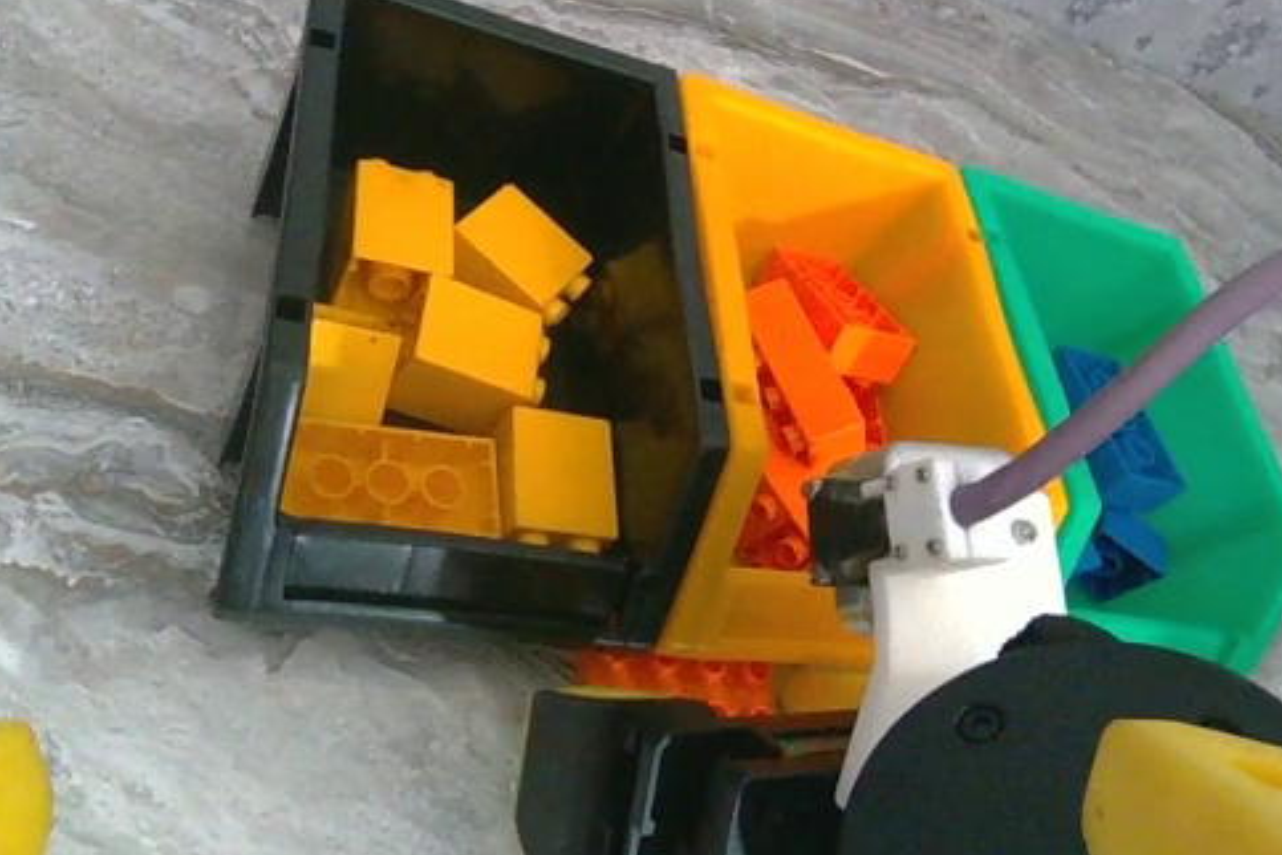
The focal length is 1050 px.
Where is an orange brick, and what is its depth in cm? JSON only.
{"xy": [866, 341], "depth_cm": 36.4}
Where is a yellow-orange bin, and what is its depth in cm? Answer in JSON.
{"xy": [784, 176], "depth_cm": 37.2}
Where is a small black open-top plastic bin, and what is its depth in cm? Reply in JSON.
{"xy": [412, 80], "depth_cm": 32.6}
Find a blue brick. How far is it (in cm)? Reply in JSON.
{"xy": [1137, 479], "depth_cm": 38.0}
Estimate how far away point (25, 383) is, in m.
0.284
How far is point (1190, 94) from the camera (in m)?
0.705
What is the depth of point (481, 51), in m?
0.319
